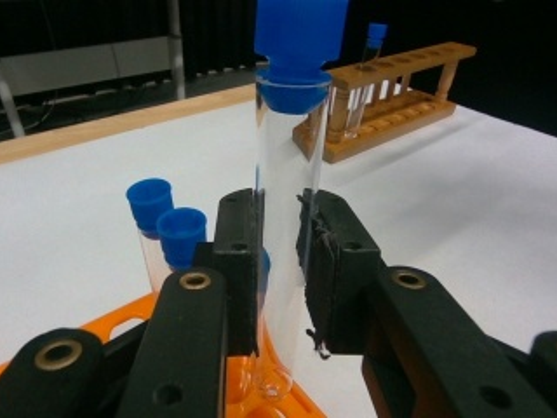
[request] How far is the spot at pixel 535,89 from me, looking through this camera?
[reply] 802 mm
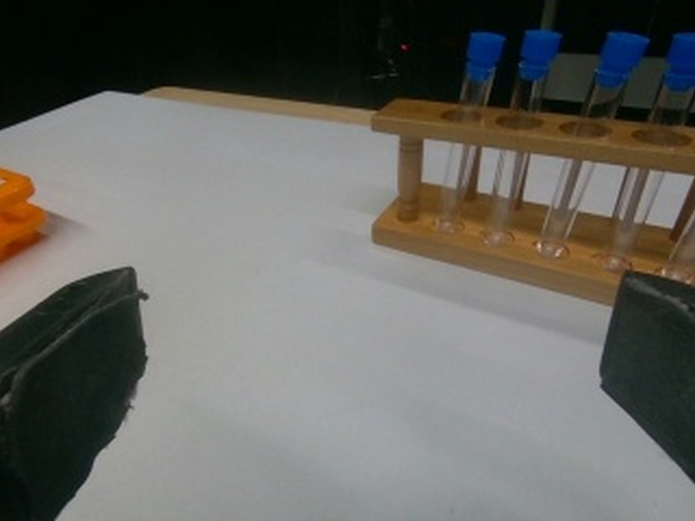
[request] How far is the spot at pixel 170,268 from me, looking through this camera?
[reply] 303 mm
